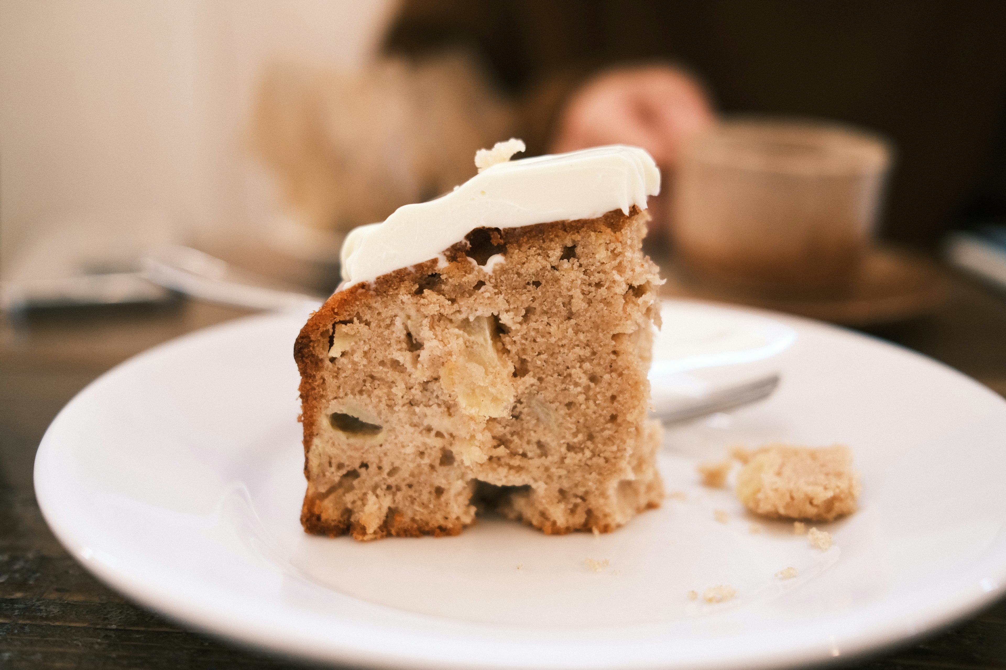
### Please compare the slice of cake at 488,355 and the blurred cup and say which is nearer to the camera.
[A] the blurred cup [B] the slice of cake
B

### Under 100 cm from the camera, the spot at 406,152?
[A] Yes [B] No
A

### How far do you reckon the blurred cup at 778,204 is from the slice of cake at 488,355?
[A] 5.0 cm [B] 11.5 cm [C] 17.4 cm [D] 7.6 cm
C

### How much more remote from the camera is the spot at 710,335 than the cake crumb at 799,482?
[A] 4.2 cm [B] 7.9 cm
B

